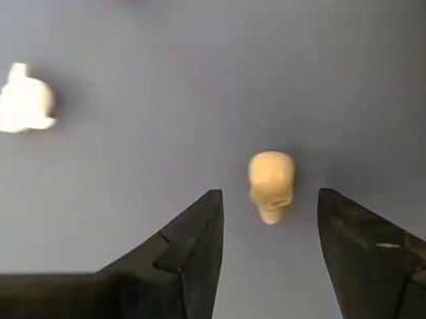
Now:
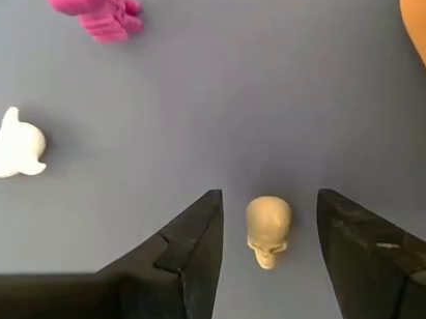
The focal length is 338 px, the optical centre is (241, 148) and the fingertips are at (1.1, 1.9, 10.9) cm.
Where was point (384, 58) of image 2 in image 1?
[397, 8]
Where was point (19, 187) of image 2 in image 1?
[28, 142]
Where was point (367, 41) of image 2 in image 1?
out of view
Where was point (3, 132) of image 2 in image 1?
[10, 87]
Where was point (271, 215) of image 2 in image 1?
[275, 171]
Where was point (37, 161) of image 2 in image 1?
[46, 115]
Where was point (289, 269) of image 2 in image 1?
[293, 226]
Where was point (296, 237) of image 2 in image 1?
[301, 192]
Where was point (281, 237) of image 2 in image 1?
[285, 192]
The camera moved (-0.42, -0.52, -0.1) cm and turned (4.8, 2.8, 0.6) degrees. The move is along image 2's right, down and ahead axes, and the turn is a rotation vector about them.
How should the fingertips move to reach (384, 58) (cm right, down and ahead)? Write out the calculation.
Match in image 1: (397, 8)
Lens distortion: small
With the camera's turn undone = (397, 8) rotated by (-4.8, -2.8, -0.6) degrees = (372, 41)
Parallax in y = 41 − 58 = -17 px
Pixels from centre = 41 − 148 = -107 px
Depth = (focal length × move down − pixels from centre × move ahead) / parallax = (338 × (-0.52) − (-107) × (-0.1)) / (-17) = (-175.76 − 10.7) / (-17) = -186.46 / (-17) = 11.0 cm
Right of the camera = (x − centre x) × depth / focal length = (384 − 241) × 11.0 / 338 = 4.7 cm
Down from the camera = (y − centre y) × depth / focal length = (58 − 148) × 11.0 / 338 = -2.9 cm
From the fingertips = (right, down, depth) − fingertips = (4.7, -2.9, 11.0) − (1.1, 1.9, 10.9) = (3.6, -4.8, 0.1) cm
Would the fingertips close on that exact spot? no
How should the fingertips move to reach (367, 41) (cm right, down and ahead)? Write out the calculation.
Match in image 1: out of view, so can't triangulate
Estimated depth ≈ 10.3 cm
Right of the camera = (x − centre x) × depth / focal length = (367 − 241) × 10.3 / 338 = 3.8 cm
Down from the camera = (y − centre y) × depth / focal length = (41 − 148) × 10.3 / 338 = -3.3 cm
From the fingertips = (right, down, depth) − fingertips = (3.8, -3.3, 10.3) − (1.1, 1.9, 10.9) = (2.7, -5.2, -0.6) cm
Would the fingertips close on that exact spot? no
